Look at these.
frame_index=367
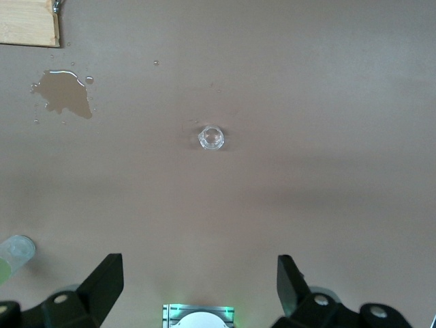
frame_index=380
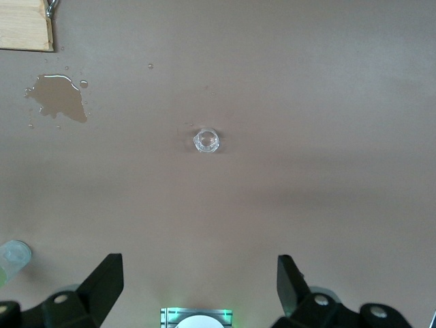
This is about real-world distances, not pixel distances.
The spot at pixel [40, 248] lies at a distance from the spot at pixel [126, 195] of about 10.7in.
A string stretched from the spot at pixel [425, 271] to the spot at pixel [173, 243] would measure 26.7in.
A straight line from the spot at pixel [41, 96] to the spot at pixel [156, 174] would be 11.5in long.
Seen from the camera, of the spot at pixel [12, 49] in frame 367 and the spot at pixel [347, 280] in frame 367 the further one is the spot at pixel [347, 280] in frame 367.
